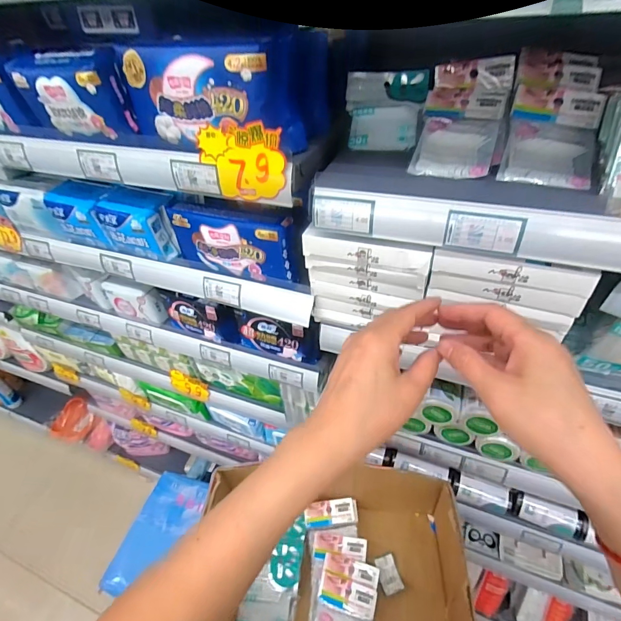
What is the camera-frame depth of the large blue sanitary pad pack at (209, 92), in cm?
40.3
